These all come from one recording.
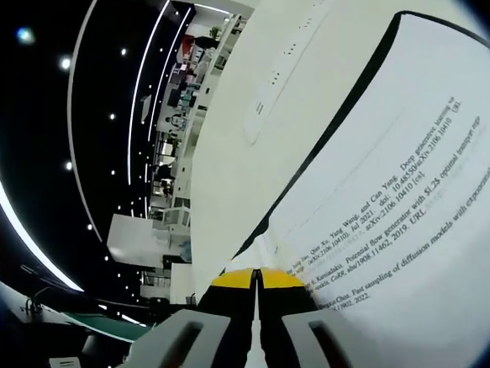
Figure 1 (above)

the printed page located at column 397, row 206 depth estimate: 2.0 inches.
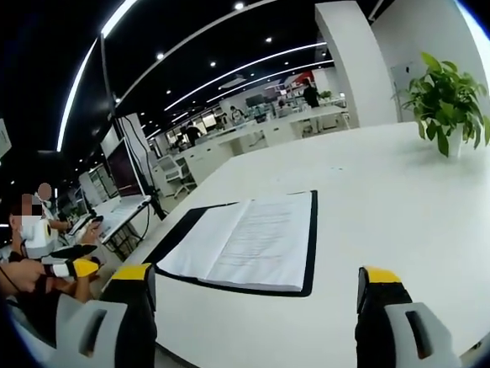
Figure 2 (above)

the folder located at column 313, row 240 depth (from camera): 12.4 inches.
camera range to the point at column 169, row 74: 135.2 inches.
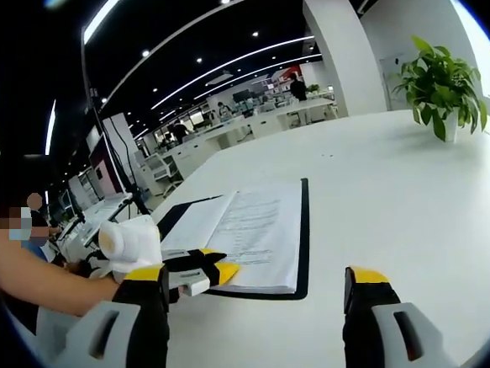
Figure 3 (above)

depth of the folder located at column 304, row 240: 10.6 inches.
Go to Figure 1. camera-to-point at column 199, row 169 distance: 25.1 inches.
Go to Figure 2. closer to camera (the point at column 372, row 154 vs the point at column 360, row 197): The point at column 360, row 197.
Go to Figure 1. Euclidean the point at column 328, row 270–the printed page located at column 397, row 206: 1.8 inches.
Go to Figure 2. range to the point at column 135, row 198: 24.8 inches.
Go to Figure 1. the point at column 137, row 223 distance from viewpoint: 152.9 inches.
